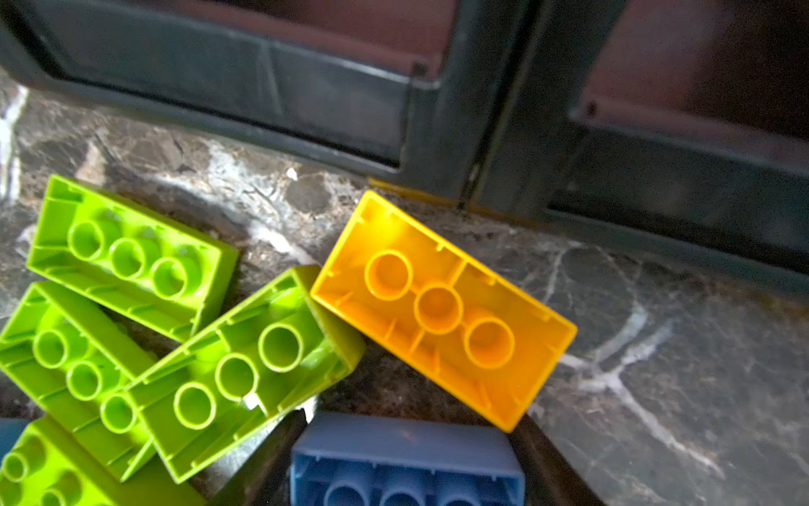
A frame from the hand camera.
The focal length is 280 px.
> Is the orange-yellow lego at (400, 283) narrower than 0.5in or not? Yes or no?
No.
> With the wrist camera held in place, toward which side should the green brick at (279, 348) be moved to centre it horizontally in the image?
Right.
